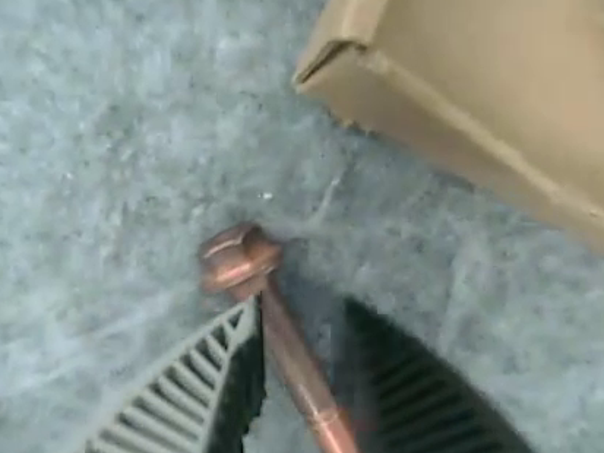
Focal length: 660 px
Which is the far one, the surface at (79, 360) or the surface at (582, 420)? Answer in a sentence.

The surface at (582, 420), it's more distant.

What is the distance between the camera and the bolt at (318, 408)? Tell me briefly.

About 14.5 cm from the camera.

Find the distance between the surface at (495, 385) and the camera. Tell me briefly.

Looks like 16.2 cm.

